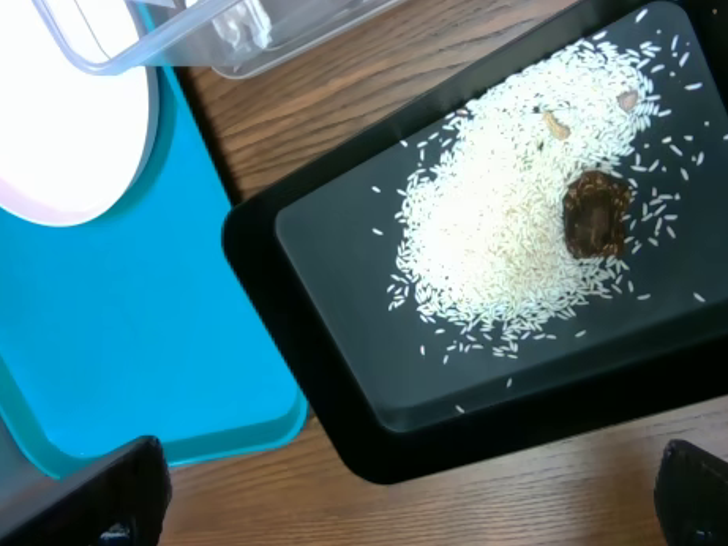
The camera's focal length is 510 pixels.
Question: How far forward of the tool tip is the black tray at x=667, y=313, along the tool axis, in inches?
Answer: 6.5 inches more.

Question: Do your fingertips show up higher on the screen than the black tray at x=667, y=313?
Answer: No.

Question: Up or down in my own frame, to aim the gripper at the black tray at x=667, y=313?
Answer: Go down.

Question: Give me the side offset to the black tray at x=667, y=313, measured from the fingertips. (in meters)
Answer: Estimate: 0.134 meters right.

